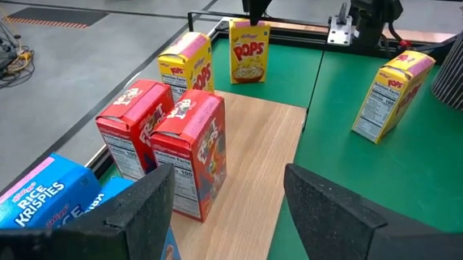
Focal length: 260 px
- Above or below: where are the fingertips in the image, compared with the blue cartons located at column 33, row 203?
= above
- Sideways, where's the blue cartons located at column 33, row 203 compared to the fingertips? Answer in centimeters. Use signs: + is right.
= -12.6
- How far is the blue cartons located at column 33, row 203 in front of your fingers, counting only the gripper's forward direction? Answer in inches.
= 1.9
